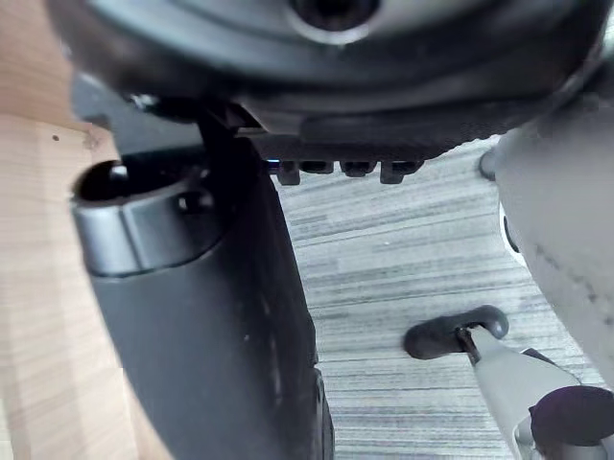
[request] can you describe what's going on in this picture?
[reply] a close-up of dark mechanical parts fills the top and left of the view, with a light wooden surface along the left edge. behind them is a grey striped floor, with a pale leg-like piece ending in a dark rounded foot at the lower right.
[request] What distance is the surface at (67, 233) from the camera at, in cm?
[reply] 62.7
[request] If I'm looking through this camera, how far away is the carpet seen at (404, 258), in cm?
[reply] 59.8
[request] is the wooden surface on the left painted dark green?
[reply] no, the wood on the left is a light tan colour.
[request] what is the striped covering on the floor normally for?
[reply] it covers the floor to make it softer and quieter to walk on.
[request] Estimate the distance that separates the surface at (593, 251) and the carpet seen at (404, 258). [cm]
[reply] 53.1
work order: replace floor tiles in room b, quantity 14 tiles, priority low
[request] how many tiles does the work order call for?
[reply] 14 tiles
